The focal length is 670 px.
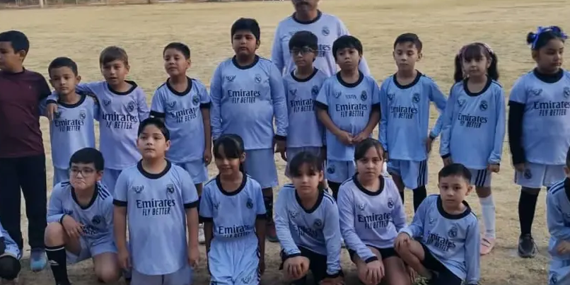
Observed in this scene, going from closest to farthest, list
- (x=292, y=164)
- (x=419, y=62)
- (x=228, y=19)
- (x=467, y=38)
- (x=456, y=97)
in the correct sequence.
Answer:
(x=292, y=164)
(x=456, y=97)
(x=419, y=62)
(x=467, y=38)
(x=228, y=19)

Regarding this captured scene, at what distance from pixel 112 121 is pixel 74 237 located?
996mm

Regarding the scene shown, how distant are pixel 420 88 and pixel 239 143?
1.48m

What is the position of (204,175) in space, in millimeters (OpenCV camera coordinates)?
(-594, 241, 4935)

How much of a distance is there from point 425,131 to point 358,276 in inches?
46.0

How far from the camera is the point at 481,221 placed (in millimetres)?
5109

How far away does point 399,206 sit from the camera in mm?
4083

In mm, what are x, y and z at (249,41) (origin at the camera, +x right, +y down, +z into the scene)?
(-248, -700, 4652)

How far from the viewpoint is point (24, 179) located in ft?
15.0

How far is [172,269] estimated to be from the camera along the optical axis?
3935mm

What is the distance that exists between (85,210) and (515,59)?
10410 millimetres

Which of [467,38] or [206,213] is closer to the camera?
[206,213]

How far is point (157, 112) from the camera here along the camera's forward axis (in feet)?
15.5

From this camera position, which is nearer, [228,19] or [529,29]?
[529,29]

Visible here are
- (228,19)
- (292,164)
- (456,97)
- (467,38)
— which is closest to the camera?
(292,164)

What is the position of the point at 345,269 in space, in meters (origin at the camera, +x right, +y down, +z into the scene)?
(0.40, 0.83, 4.38)

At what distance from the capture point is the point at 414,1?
111 ft

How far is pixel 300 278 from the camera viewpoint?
3.98 meters

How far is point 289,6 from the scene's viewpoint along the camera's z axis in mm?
32514

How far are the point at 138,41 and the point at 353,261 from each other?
14756 millimetres

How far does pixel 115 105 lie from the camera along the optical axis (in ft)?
15.3

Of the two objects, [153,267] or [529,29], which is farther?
[529,29]

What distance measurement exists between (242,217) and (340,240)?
616 millimetres
